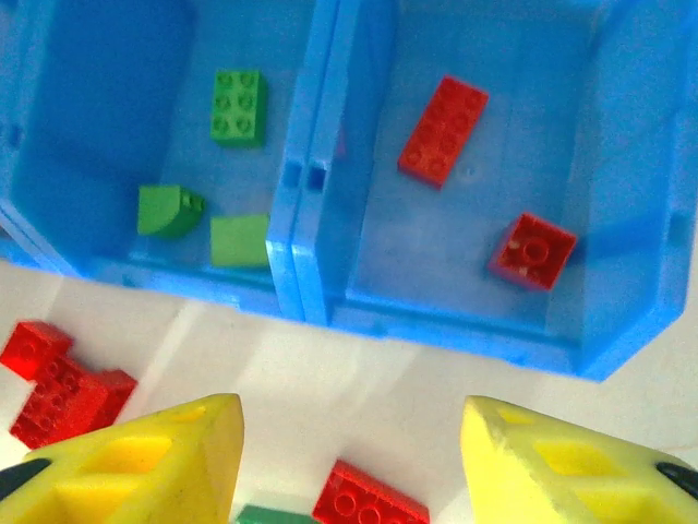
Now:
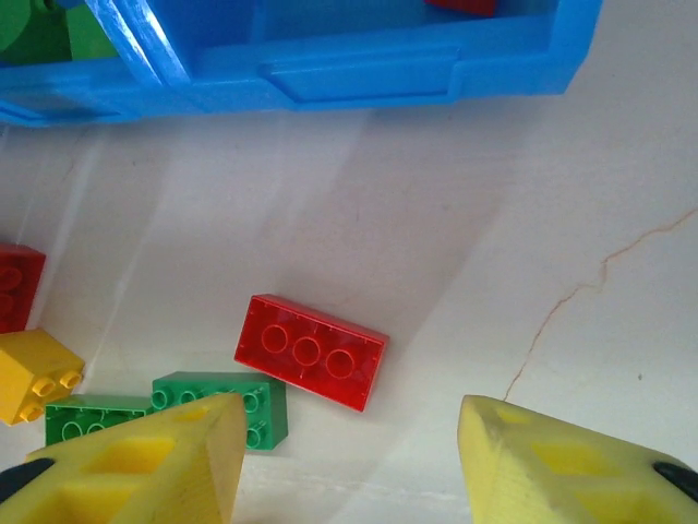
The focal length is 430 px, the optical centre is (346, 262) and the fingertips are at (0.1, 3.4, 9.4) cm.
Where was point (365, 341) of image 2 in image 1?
[414, 517]
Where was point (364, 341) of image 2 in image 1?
[413, 516]
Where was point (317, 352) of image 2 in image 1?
[378, 520]
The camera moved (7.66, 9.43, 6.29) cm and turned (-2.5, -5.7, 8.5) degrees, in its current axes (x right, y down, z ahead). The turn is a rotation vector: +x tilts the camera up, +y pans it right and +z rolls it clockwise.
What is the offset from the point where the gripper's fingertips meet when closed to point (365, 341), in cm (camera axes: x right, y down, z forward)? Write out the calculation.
Same point in image 1: (414, 517)
Lens distortion: small
With the camera's turn undone = (414, 517) rotated by (2.5, 5.7, -8.5) degrees = (492, 482)
Shift in y = 482 - 341 = 141 px
Pixels from centre = 482 - 262 = 220 px
Depth = (focal length * move down - pixels from centre * move ahead) / shift = (430 * 9.43 - 220 * 6.29) / 141 = (4054.9 - 1383.8) / 141 = 2671.1 / 141 = 18.9 cm
Right of the camera = (x - centre x) * depth / focal length = (365 - 346) * 18.9 / 430 = 0.8 cm
Down from the camera = (y - centre y) * depth / focal length = (341 - 262) * 18.9 / 430 = 3.5 cm
From the fingertips = (right, down, depth) - fingertips = (0.8, 3.5, 18.9) - (0.1, 3.4, 9.4) = (0.7, 0.1, 9.5) cm
Is that point where the fingertips would close? no
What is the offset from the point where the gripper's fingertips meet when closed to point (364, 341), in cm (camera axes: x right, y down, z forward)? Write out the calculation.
Same point in image 1: (413, 516)
Lens distortion: small
With the camera's turn undone = (413, 516) rotated by (2.5, 5.7, -8.5) degrees = (491, 482)
Shift in y = 482 - 341 = 141 px
Pixels from centre = 482 - 262 = 220 px
Depth = (focal length * move down - pixels from centre * move ahead) / shift = (430 * 9.43 - 220 * 6.29) / 141 = (4054.9 - 1383.8) / 141 = 2671.1 / 141 = 18.9 cm
Right of the camera = (x - centre x) * depth / focal length = (364 - 346) * 18.9 / 430 = 0.8 cm
Down from the camera = (y - centre y) * depth / focal length = (341 - 262) * 18.9 / 430 = 3.5 cm
From the fingertips = (right, down, depth) - fingertips = (0.8, 3.5, 18.9) - (0.1, 3.4, 9.4) = (0.7, 0.1, 9.5) cm
Is that point where the fingertips would close? no
